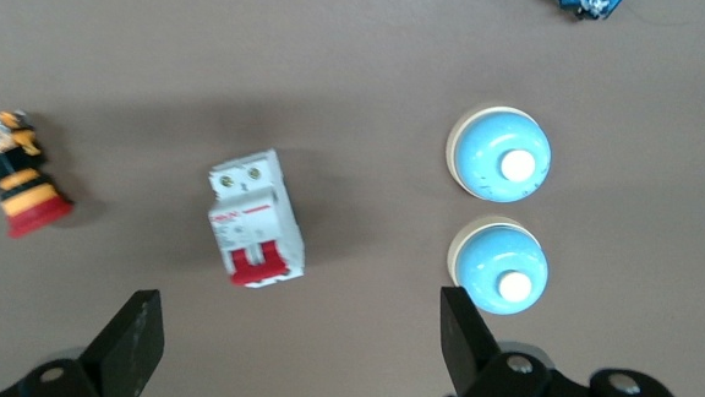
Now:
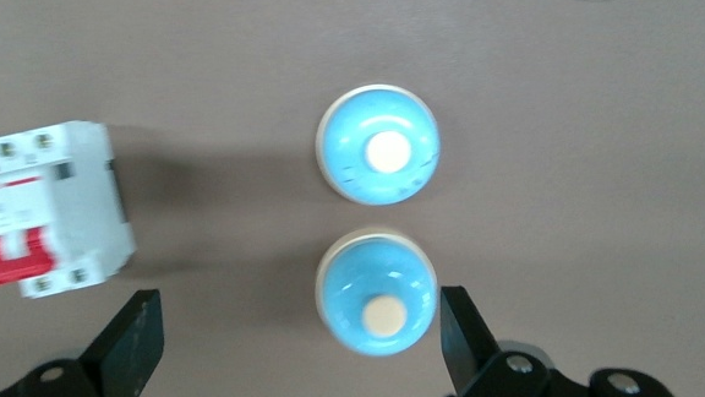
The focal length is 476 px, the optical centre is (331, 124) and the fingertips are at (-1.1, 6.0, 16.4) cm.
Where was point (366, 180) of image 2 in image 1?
[499, 187]
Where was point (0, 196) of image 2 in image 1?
[241, 221]
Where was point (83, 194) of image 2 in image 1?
[284, 211]
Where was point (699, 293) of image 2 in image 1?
out of view
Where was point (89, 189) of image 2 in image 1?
[285, 205]
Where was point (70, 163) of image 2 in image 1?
[274, 188]
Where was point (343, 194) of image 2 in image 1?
[475, 194]
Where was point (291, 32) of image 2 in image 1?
[423, 65]
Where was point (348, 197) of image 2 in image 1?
[479, 197]
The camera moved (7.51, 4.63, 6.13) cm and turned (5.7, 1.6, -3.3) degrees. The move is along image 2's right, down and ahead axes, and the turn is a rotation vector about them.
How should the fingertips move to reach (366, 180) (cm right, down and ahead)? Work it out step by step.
Match in image 1: (499, 187)
Lens distortion: small
Corrected for the turn = (499, 187) rotated by (-5.7, -1.6, 3.3) degrees = (482, 245)
Disparity in x = 482 - 366 = 116 px
Pixels from centre = 482 - 331 = 151 px
Depth = (focal length × move right - pixels from centre × move ahead) / disparity = (476 × 7.51 - 151 × 6.13) / 116 = (3574.76 - 925.63) / 116 = 2649.13 / 116 = 22.8 cm
Right of the camera = (x - centre x) × depth / focal length = (366 - 331) × 22.8 / 476 = 1.7 cm
Down from the camera = (y - centre y) × depth / focal length = (180 - 124) × 22.8 / 476 = 2.7 cm
From the fingertips = (right, down, depth) - fingertips = (1.7, 2.7, 22.8) - (-1.1, 6.0, 16.4) = (2.8, -3.3, 6.4) cm
Between the fingers? no
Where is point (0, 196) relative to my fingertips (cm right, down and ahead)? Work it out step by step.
Match in image 1: (241, 221)
Lens distortion: small
Corrected for the turn = (241, 221) rotated by (-5.7, -1.6, 3.3) degrees = (218, 266)
Disparity in x = 218 - 0 = 218 px
Pixels from centre = 218 - 331 = -113 px
Depth = (focal length × move right - pixels from centre × move ahead) / disparity = (476 × 7.51 - (-113) × 6.13) / 218 = (3574.76 - (-692.69)) / 218 = 4267.45 / 218 = 19.6 cm
Right of the camera ≈ -13.9 cm
Down from the camera ≈ 3.0 cm
From the fingertips = (right, down, depth) - fingertips = (-13.9, 3.0, 19.6) - (-1.1, 6.0, 16.4) = (-12.8, -3.0, 3.2) cm
Between the fingers? no
